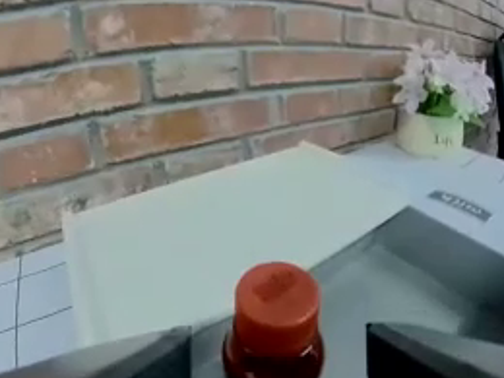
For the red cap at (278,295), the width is 1 inch.
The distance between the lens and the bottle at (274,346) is 4 inches.
